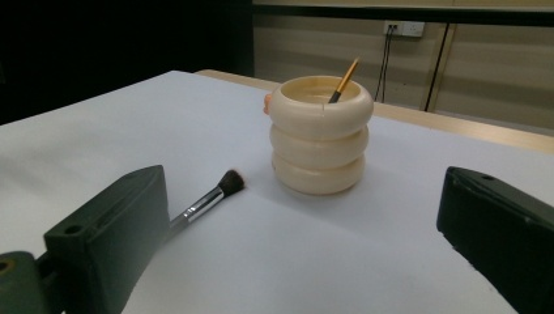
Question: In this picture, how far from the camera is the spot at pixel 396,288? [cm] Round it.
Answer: 21 centimeters

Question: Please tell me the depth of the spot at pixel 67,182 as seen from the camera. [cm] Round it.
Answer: 33 centimeters

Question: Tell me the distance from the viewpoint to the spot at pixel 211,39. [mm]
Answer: 1223 millimeters

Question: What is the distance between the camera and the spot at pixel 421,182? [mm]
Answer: 306 millimeters

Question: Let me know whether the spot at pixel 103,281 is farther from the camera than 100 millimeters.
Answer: no

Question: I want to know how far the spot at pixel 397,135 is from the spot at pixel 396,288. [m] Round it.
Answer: 0.24 meters

